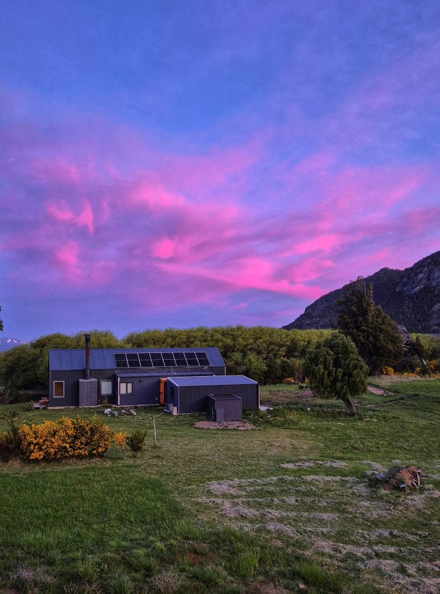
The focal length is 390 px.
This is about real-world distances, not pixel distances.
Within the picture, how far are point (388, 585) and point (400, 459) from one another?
12.8 metres

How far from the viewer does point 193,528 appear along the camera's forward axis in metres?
8.39

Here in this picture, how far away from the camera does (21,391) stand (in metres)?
47.7

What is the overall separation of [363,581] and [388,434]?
18936mm

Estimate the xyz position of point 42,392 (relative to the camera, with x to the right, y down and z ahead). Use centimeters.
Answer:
(-2179, 1173, 4809)

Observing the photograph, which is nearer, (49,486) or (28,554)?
(28,554)

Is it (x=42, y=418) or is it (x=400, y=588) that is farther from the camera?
(x=42, y=418)

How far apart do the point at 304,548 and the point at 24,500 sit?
7053 millimetres

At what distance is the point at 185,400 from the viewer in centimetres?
3102

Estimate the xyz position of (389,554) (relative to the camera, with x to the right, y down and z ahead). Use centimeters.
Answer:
(341, 518, 788)

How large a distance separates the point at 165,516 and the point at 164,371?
93.6 feet

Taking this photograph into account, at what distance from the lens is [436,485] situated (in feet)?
42.6

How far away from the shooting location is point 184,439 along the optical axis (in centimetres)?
2002

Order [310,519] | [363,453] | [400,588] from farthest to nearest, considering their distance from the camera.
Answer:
[363,453], [310,519], [400,588]

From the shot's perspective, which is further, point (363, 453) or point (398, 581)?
point (363, 453)

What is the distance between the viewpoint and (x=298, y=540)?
8.22m

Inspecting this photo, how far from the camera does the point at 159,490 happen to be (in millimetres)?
11148

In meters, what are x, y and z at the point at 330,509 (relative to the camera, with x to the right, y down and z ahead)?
(2.91, 5.58, 10.28)

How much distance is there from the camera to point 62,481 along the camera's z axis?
11.8 meters

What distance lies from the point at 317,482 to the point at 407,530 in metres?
3.46

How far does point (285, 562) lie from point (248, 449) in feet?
36.8

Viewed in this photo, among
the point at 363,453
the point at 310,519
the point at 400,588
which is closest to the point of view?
the point at 400,588

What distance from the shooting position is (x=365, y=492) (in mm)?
11789
